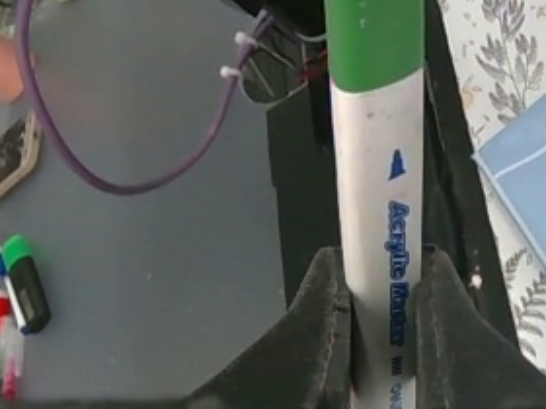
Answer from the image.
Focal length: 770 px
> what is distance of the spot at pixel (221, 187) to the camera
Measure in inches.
22 in.
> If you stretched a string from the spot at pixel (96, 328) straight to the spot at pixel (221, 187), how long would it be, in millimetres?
About 151 mm, straight-line.
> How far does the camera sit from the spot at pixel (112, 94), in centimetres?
I'd estimate 72 cm.
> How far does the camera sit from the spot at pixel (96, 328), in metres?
The spot at pixel (96, 328) sits about 0.61 m away.
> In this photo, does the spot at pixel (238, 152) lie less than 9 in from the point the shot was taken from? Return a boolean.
false
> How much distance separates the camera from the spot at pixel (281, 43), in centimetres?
Around 56 cm.
